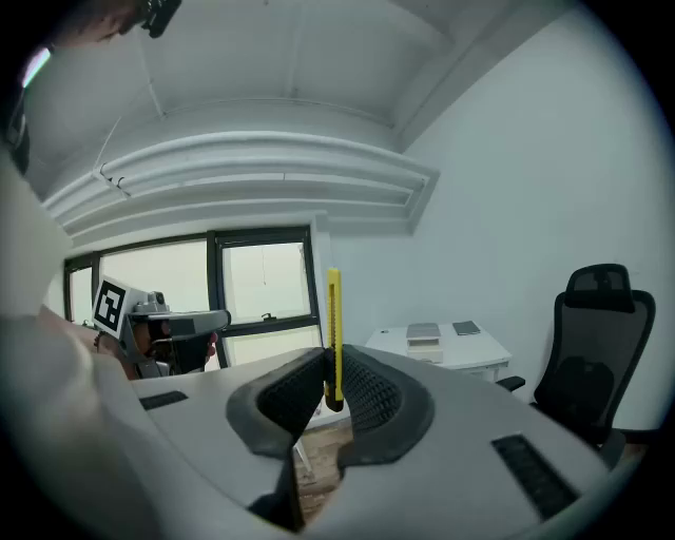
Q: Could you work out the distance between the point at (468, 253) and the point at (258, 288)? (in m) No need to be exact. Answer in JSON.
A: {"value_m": 1.76}
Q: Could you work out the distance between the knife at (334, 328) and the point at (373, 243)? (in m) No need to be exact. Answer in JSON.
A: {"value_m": 1.41}
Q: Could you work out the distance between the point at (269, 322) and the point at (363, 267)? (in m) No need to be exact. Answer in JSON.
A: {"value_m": 0.95}
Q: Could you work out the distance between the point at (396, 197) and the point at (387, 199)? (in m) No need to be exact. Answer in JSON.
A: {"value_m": 0.11}
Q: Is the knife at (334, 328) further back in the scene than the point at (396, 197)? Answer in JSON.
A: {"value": false}
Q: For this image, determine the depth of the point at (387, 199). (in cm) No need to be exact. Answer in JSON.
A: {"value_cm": 158}
